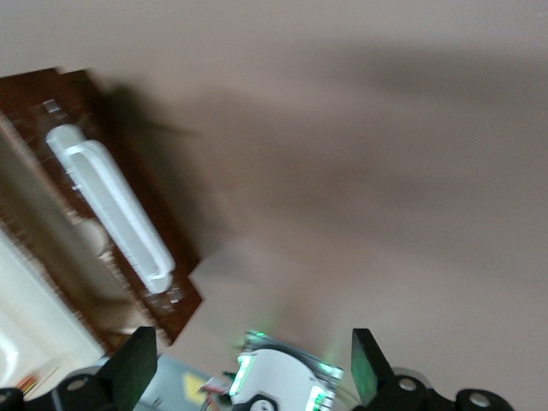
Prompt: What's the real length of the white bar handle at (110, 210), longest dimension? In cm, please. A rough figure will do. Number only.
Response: 22

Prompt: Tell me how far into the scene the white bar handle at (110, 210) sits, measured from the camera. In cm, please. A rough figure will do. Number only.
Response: 35

